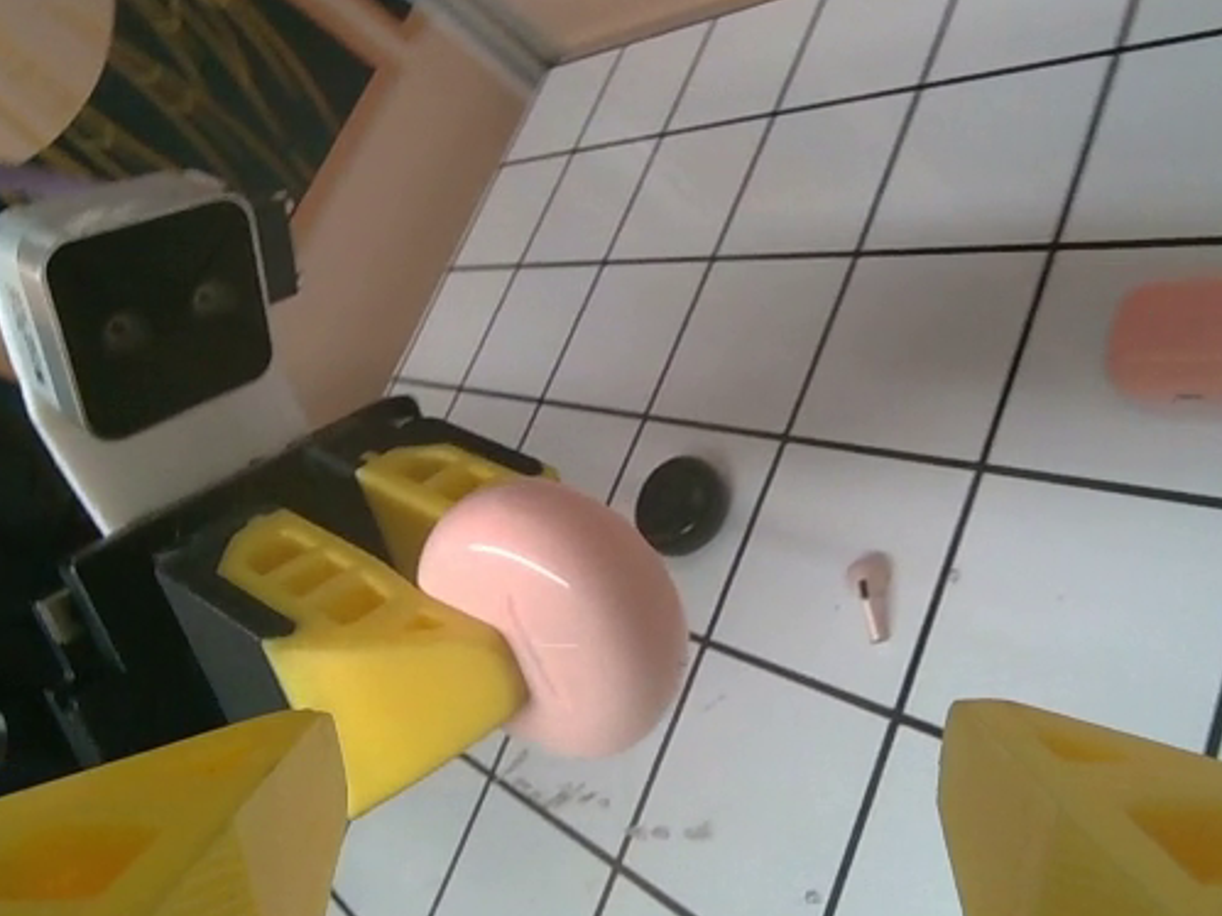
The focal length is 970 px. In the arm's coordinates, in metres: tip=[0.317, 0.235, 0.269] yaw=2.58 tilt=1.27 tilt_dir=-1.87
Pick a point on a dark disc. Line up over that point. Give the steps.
Dark disc: at (682, 500)
Going straight down, the gripper lands: below the image
Error right in the image ≈ -0.167 m
Error up in the image ≈ 0.226 m
Image right, in the arm's axes = (cos(yaw), sin(yaw)) = (cos(2.58), sin(2.58)) = (-0.846, 0.533)
Image up, in the arm's axes = (-sin(yaw), cos(yaw)) = (-0.533, -0.846)
Move = error right × image right + error up × image up = -0.167 × (-0.846, 0.533) + 0.226 × (-0.533, -0.846) = (0.021, -0.280) m
Target = tip + move = (0.317, 0.235) + (0.021, -0.280) = (0.338, -0.045) m
Length of the move = √(0.021² + (-0.280)²) = 0.281 m
Already lined up (within 0.02 m)? 0.281 ≥ 0.02, so no
